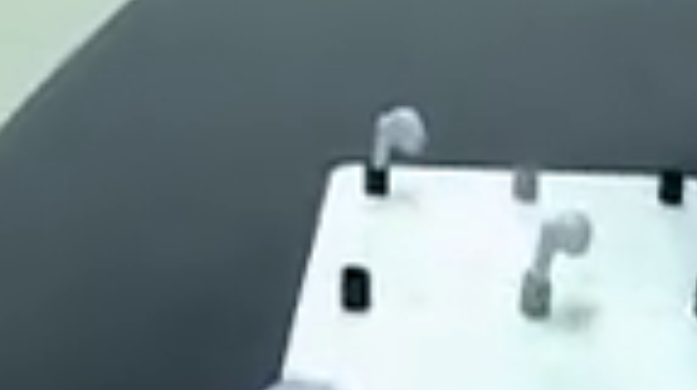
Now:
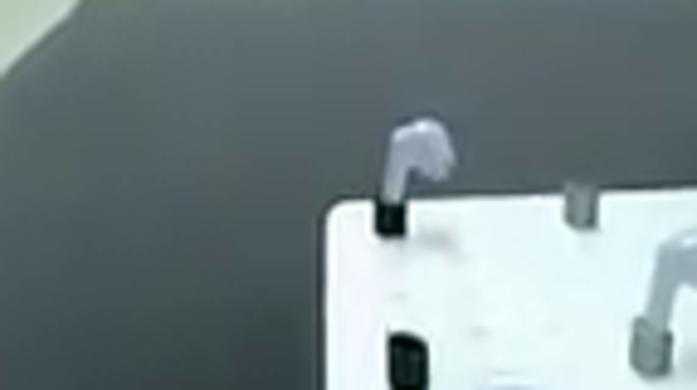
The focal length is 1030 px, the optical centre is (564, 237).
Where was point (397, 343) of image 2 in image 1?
[350, 274]
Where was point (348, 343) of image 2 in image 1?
[320, 272]
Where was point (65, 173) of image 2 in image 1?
[140, 117]
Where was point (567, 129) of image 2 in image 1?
[559, 111]
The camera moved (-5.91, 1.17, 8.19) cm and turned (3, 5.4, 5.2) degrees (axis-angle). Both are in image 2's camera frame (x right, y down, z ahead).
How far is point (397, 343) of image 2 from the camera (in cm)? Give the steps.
Match in image 1: (350, 274)
Lens distortion: small
Corrected for the turn = (350, 274) rotated by (-3, -5.4, -5.2) degrees = (252, 354)
Parallax in x = 252 - 397 = -145 px
Pixels from centre = 252 - 564 = -312 px
Depth = (focal length × move right - pixels from centre × move ahead) / parallax = (1030 × (-5.91) - (-312) × 8.19) / (-145) = (-6087.3 - (-2555.28)) / (-145) = -3532.02 / (-145) = 24.4 cm
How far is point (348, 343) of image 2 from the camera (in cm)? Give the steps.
Match in image 1: (320, 272)
Lens distortion: small
Corrected for the turn = (320, 272) rotated by (-3, -5.4, -5.2) degrees = (221, 355)
Parallax in x = 221 - 348 = -127 px
Pixels from centre = 221 - 564 = -343 px
Depth = (focal length × move right - pixels from centre × move ahead) / parallax = (1030 × (-5.91) - (-343) × 8.19) / (-127) = (-6087.3 - (-2809.17)) / (-127) = -3278.13 / (-127) = 25.8 cm
